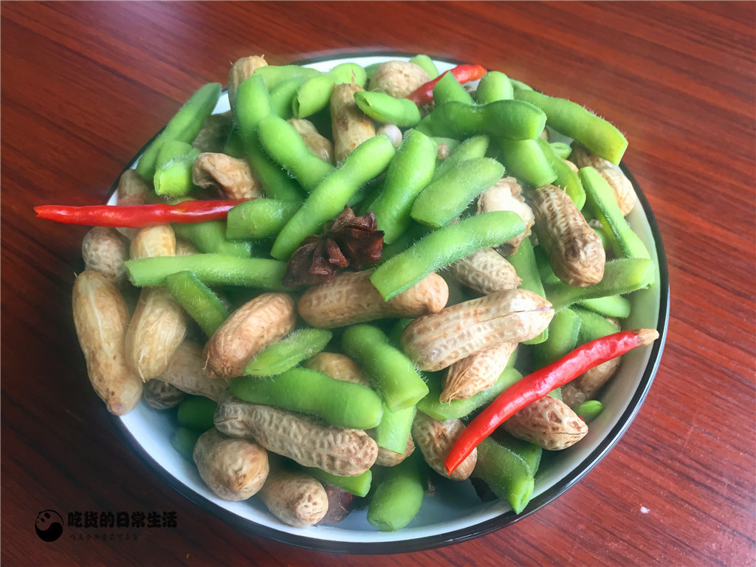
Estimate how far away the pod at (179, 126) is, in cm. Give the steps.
Edges: (220, 84), (143, 179)
Physical size: about 4.3 cm
Apparent size = sqrt((220 - 143)^2 + (179 - 84)^2) = 122 px
Focal length: about 630 px
Depth = focal length * physical size / apparent size = 630 * 4.3 / 122 = 22.2 cm
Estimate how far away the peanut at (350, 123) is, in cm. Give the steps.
Edges: (337, 85), (345, 159)
Physical size: about 2.6 cm
Apparent size = sqrt((345 - 337)^2 + (159 - 85)^2) = 74 px
Depth = focal length * physical size / apparent size = 630 * 2.6 / 74 = 22.1 cm
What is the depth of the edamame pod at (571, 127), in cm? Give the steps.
Edges: (519, 89), (623, 155)
Physical size: about 4.4 cm
Apparent size = sqrt((623 - 519)^2 + (155 - 89)^2) = 123 px
Depth = focal length * physical size / apparent size = 630 * 4.4 / 123 = 22.5 cm
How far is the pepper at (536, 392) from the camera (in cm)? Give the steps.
Edges: (444, 466), (653, 328)
Physical size: about 6.8 cm
Apparent size = sqrt((653 - 444)^2 + (466 - 328)^2) = 250 px
Depth = focal length * physical size / apparent size = 630 * 6.8 / 250 = 17.1 cm
